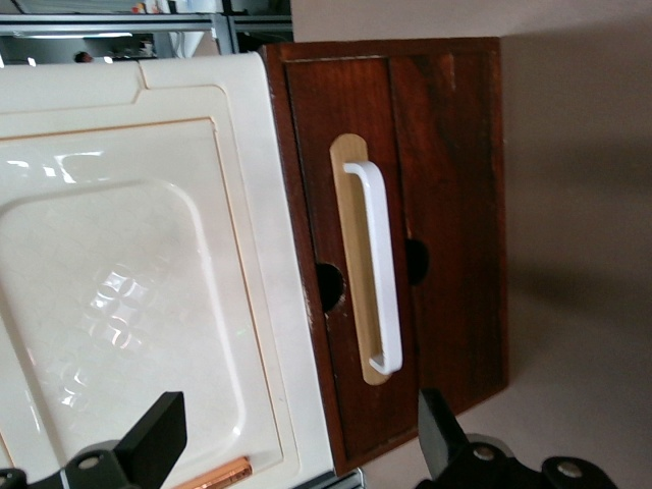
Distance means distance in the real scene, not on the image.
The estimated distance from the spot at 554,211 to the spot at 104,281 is 0.335 m.
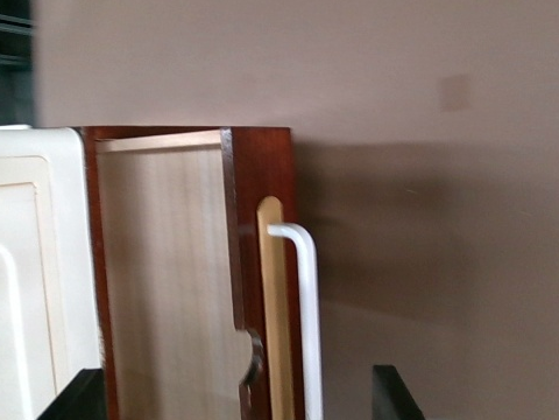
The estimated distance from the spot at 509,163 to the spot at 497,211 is 0.040 m.
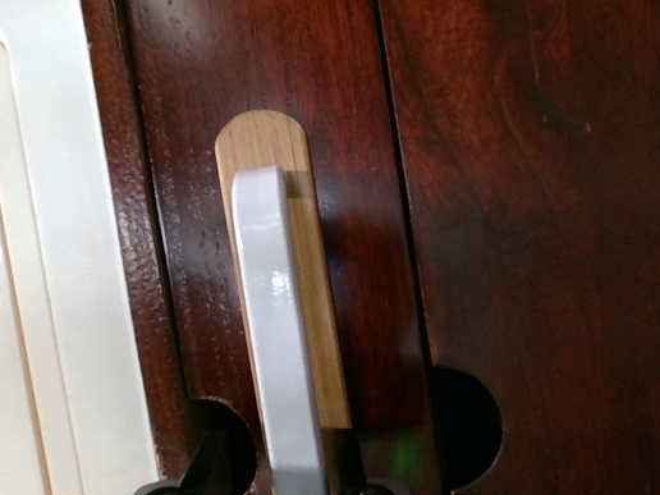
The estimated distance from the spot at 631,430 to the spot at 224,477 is 0.129 m.
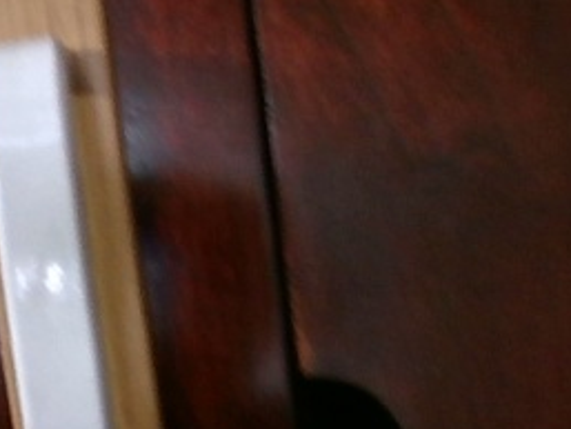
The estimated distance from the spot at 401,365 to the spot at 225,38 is 0.072 m.
